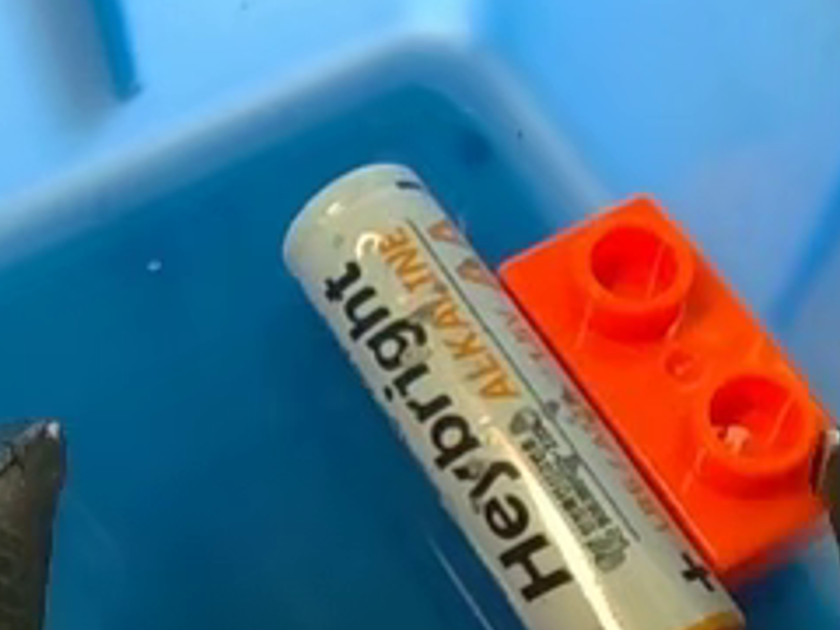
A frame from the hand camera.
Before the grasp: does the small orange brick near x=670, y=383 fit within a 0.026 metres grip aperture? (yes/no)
yes
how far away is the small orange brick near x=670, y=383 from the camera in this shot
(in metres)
0.115 metres
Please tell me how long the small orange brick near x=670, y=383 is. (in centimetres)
3.2 centimetres
